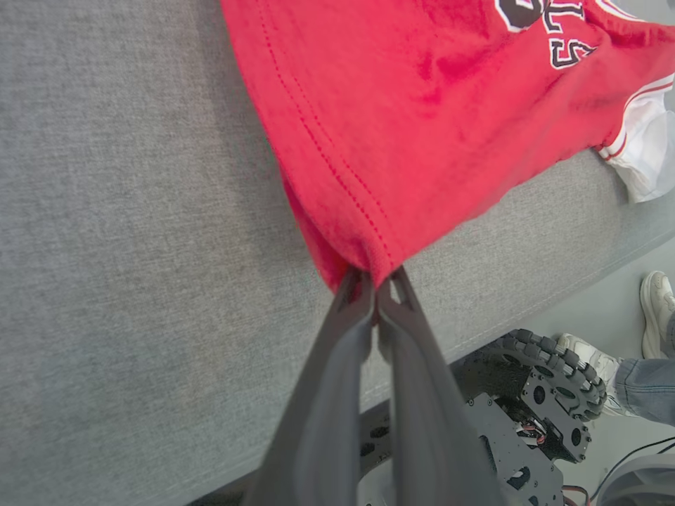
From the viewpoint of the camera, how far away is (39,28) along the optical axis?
0.116m

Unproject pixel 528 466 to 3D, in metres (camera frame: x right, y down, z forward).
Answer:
(0.263, 0.297, 0.452)

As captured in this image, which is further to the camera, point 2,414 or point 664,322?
point 664,322

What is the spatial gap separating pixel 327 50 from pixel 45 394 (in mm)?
174

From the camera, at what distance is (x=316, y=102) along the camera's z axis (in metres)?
0.153

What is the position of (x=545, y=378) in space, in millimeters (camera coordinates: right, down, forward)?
(295, 178, 463)

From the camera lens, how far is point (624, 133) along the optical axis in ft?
0.810

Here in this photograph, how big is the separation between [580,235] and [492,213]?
106 millimetres

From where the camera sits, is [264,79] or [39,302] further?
[264,79]

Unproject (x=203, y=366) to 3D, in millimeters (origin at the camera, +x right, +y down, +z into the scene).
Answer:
(-52, 44, 138)

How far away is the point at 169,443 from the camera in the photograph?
0.136 metres

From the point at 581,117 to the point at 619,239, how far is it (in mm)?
127

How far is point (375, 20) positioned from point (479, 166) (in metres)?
0.094

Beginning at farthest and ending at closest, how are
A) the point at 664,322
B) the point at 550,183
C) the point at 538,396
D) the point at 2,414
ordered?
the point at 664,322, the point at 538,396, the point at 550,183, the point at 2,414

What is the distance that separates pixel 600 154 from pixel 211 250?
292 millimetres

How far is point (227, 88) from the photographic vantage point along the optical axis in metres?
0.140

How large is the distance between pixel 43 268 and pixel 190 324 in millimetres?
49

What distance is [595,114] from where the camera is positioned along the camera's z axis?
232mm

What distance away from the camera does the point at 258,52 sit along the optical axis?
0.135 metres

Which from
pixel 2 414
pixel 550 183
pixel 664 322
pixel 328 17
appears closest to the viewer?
pixel 2 414

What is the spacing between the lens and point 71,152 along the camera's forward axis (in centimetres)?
11.9

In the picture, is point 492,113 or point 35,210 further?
point 492,113

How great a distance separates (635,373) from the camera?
62.5 centimetres
